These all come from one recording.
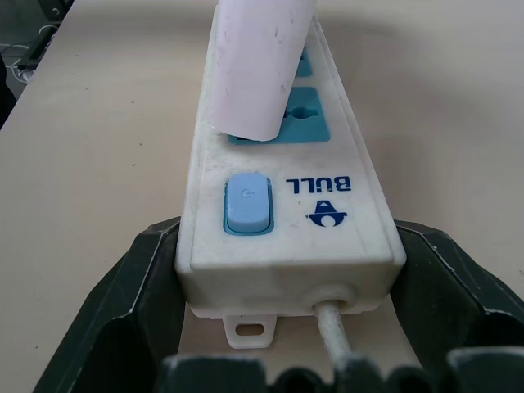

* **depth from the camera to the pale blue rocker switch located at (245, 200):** 8.1 cm
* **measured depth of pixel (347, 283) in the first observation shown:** 7.8 cm
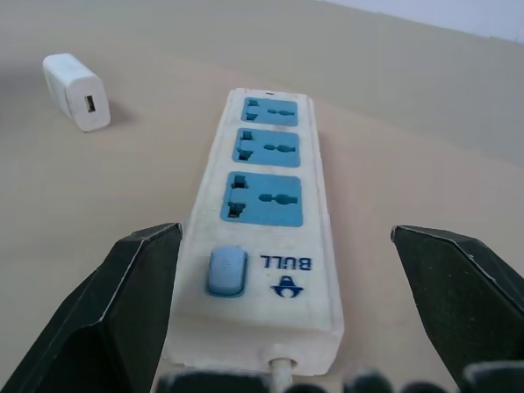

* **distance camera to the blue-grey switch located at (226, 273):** 11.2 cm
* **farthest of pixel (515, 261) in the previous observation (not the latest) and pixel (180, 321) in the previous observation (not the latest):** pixel (515, 261) in the previous observation (not the latest)
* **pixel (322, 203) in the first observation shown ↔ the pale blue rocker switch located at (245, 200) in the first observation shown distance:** 2.0 cm
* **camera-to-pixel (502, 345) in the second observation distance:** 6.2 cm
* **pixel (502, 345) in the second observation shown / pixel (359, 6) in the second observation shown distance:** 56.1 cm
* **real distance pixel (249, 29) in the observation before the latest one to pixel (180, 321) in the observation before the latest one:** 7.3 cm
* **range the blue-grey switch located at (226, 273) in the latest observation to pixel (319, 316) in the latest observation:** 3.3 cm
